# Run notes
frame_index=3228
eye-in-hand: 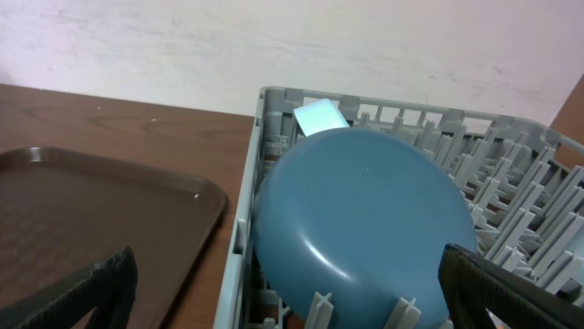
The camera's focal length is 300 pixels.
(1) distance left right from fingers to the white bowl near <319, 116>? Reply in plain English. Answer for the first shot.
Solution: Probably 32 mm to the right.
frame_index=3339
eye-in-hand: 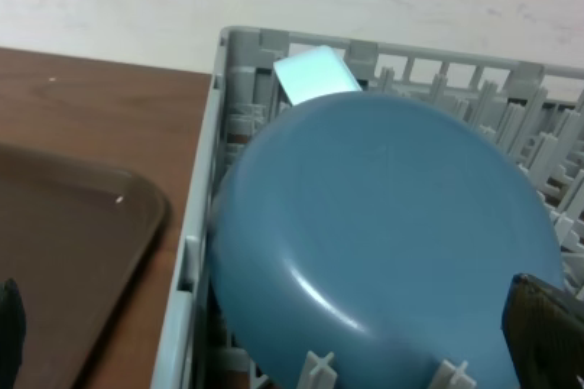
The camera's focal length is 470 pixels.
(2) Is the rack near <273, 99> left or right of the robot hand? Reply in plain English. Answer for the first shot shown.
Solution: Left, I think.
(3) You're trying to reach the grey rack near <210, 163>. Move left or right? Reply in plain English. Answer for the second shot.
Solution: From what I can see, left.
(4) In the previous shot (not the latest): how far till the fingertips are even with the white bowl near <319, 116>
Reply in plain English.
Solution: About 260 mm, forward only.
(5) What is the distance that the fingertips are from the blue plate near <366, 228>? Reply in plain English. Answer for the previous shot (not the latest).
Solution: Distance is 126 mm.
